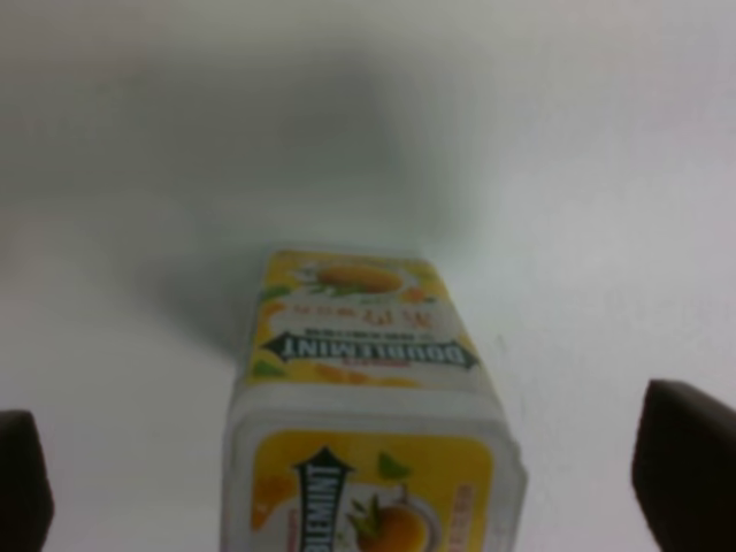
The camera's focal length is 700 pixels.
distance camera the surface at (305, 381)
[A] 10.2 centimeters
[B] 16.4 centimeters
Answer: [A] 10.2 centimeters
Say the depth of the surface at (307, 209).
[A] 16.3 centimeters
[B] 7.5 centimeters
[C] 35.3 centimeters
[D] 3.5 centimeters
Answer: [A] 16.3 centimeters
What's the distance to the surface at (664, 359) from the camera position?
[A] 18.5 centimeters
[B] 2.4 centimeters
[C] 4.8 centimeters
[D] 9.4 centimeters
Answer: [A] 18.5 centimeters
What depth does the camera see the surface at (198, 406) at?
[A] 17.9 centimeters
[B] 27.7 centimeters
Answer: [A] 17.9 centimeters
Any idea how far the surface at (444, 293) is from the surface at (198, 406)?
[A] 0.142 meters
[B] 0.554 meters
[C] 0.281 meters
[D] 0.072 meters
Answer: [D] 0.072 meters
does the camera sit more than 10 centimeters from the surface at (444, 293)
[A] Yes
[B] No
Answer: [A] Yes
